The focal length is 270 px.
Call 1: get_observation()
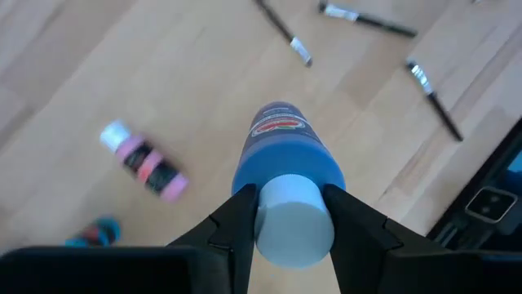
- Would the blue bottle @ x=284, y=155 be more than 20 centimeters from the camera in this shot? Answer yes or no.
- No.
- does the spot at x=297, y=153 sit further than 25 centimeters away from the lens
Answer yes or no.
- No.
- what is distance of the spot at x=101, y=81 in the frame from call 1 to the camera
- The spot at x=101, y=81 in the frame from call 1 sits about 29 centimeters away.
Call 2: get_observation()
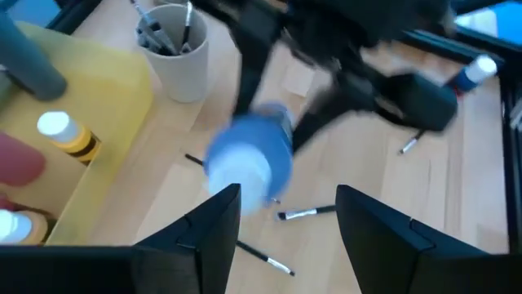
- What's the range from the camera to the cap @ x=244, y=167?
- About 12 centimeters.
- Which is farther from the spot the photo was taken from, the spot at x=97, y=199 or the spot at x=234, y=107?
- The spot at x=97, y=199, I'd say.
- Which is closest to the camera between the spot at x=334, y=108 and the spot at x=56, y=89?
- Should be the spot at x=334, y=108.
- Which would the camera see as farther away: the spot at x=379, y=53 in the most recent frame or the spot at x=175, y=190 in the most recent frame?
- I think the spot at x=379, y=53 in the most recent frame.
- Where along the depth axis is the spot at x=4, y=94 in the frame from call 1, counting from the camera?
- I'd say 28 centimeters.
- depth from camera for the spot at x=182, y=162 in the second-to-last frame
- 31 centimeters from the camera.
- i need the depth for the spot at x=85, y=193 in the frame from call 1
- 30 centimeters, roughly.
